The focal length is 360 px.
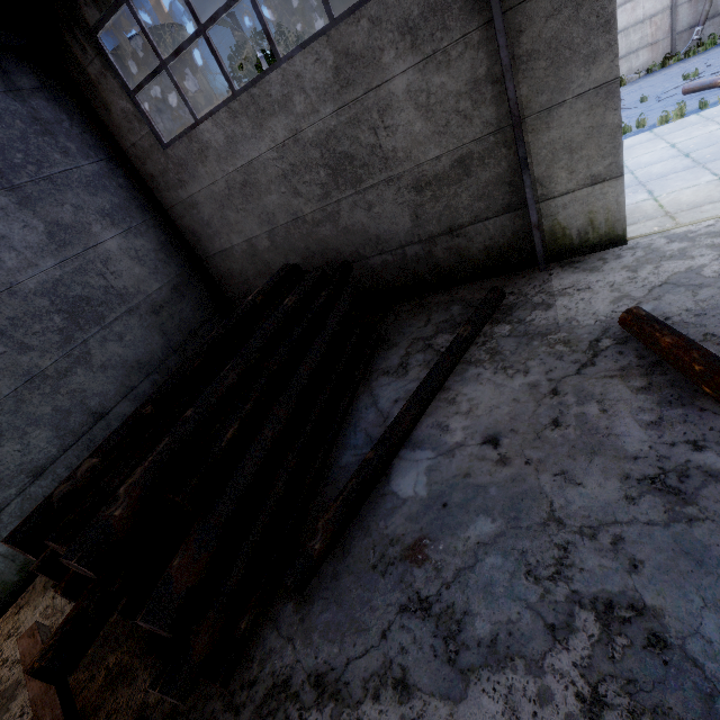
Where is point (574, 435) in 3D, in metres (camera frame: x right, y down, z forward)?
(2.31, 0.82, 3.88)

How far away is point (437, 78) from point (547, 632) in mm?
7043

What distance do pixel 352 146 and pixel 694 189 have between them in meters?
6.57

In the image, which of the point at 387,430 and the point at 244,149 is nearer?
the point at 387,430

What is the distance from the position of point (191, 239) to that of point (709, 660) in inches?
418

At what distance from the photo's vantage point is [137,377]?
25.6ft

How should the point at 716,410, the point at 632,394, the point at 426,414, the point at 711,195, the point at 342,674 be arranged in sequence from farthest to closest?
1. the point at 711,195
2. the point at 426,414
3. the point at 632,394
4. the point at 716,410
5. the point at 342,674

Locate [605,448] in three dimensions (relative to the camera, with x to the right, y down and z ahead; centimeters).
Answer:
(248, 89, 363)

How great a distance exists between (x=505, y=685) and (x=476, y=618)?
1.47ft

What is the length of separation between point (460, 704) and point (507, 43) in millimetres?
7538

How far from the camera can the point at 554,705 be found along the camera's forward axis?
2.42 m

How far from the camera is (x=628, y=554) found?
2.89 meters

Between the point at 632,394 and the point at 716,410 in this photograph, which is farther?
the point at 632,394

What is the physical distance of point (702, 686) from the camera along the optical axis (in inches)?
87.4

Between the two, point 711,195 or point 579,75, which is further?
point 711,195

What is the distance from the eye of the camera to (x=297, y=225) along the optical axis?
7.93m

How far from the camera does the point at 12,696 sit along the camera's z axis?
4320 millimetres

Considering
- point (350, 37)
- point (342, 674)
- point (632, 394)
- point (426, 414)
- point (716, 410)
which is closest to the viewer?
point (342, 674)

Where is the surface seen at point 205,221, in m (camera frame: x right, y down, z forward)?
(-3.70, -3.32, 8.60)

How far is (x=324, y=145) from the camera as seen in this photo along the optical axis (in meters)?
6.71

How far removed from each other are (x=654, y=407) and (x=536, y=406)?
1.12m

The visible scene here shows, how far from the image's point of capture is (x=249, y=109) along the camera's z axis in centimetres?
671

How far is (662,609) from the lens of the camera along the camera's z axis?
2.56 meters
